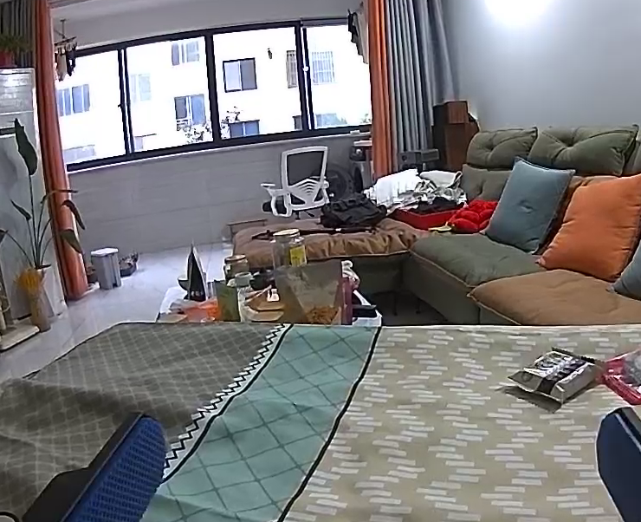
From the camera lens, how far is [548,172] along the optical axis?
6.623 ft

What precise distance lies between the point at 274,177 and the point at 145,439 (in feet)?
15.605

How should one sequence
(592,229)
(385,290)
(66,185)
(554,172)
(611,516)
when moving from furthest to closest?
1. (66,185)
2. (385,290)
3. (554,172)
4. (592,229)
5. (611,516)

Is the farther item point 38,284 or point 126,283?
point 126,283

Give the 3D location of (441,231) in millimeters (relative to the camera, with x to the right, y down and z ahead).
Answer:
(584, -146, 2540)

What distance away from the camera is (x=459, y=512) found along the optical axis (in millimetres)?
233

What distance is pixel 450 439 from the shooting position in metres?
0.300

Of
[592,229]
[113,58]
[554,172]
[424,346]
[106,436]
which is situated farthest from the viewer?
[113,58]

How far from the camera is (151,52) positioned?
457.4 centimetres

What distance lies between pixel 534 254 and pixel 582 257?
33.1 centimetres

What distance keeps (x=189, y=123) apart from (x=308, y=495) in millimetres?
4862

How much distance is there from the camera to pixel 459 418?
1.051 feet

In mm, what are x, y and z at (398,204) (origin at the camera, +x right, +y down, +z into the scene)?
(433, -315, 2929)

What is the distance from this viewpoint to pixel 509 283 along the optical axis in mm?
1679

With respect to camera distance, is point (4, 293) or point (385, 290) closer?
point (385, 290)

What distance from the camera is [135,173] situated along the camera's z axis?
4.609m

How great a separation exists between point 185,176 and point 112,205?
734mm

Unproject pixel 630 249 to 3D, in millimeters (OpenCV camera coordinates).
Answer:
(993, -39, 1511)

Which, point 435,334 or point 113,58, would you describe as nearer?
point 435,334

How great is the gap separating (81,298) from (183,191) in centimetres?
150.9

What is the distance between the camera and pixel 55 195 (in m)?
3.326

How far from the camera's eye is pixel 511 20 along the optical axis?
279.6 cm

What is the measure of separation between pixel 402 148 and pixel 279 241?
2.027m
